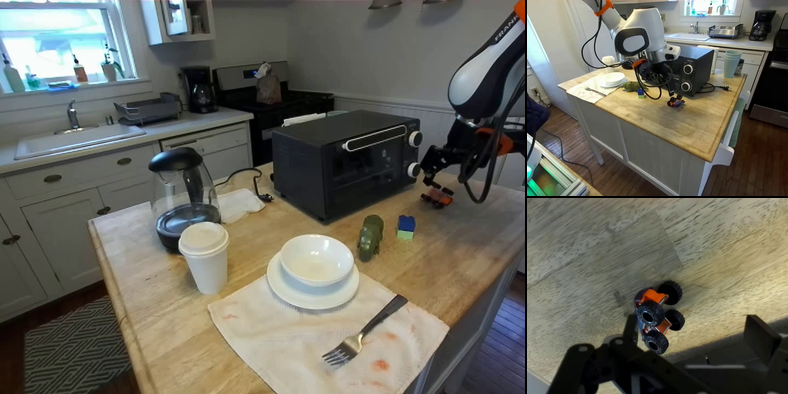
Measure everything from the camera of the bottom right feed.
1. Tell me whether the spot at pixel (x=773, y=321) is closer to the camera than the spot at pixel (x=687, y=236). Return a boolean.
false
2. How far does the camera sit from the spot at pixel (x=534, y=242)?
20 centimeters
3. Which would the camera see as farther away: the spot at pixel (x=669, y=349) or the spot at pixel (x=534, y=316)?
the spot at pixel (x=669, y=349)
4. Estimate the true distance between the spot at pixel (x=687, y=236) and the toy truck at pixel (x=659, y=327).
10 centimeters
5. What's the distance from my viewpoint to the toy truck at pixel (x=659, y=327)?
22 centimeters
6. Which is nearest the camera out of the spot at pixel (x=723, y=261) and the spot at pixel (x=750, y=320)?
the spot at pixel (x=750, y=320)
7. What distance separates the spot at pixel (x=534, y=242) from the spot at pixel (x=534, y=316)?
10 centimeters
